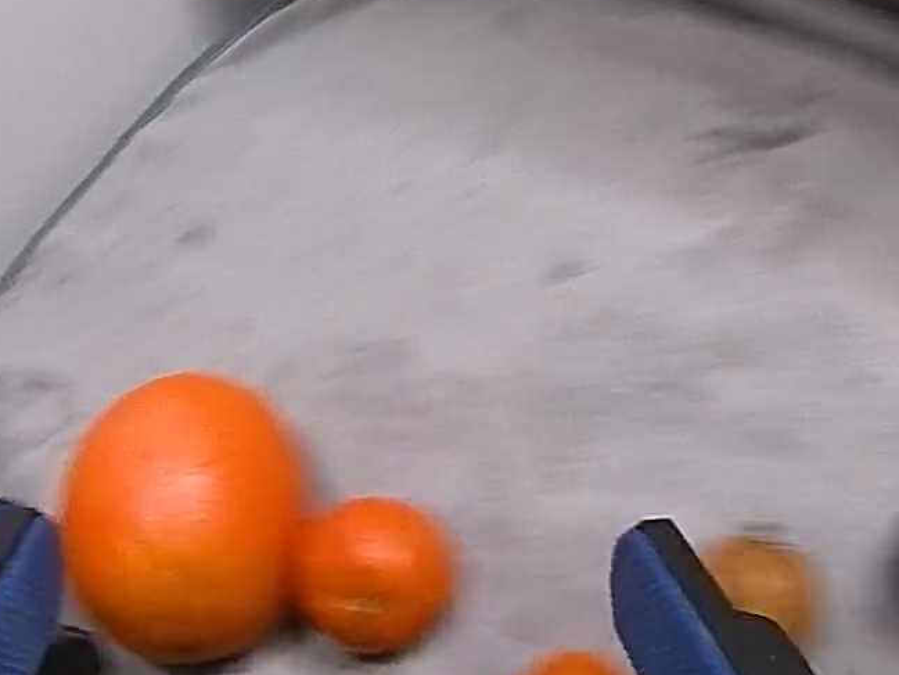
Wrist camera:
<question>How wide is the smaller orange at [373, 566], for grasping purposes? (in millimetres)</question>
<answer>37</answer>
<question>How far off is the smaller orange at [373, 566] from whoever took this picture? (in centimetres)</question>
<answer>18.1</answer>
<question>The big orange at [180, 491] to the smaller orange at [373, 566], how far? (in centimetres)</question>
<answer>4.6</answer>
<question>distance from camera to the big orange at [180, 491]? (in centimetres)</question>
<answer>18.6</answer>
